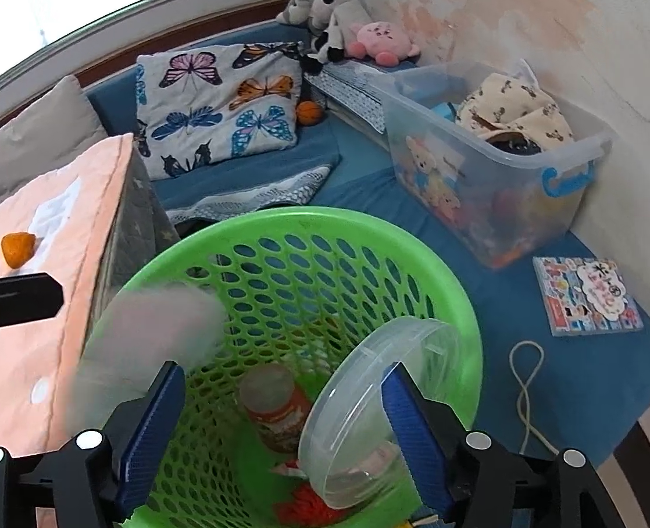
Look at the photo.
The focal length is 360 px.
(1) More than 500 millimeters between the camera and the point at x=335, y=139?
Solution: Yes.
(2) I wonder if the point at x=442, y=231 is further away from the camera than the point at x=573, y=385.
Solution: Yes.
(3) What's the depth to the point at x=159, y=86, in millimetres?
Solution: Approx. 1024 millimeters.
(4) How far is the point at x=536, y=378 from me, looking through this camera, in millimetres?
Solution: Approx. 445 millimeters.
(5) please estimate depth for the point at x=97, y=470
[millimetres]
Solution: Approx. 59 millimeters.
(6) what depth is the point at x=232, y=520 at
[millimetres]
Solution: Approx. 227 millimeters.
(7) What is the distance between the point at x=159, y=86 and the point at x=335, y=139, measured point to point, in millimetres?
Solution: Approx. 630 millimeters.
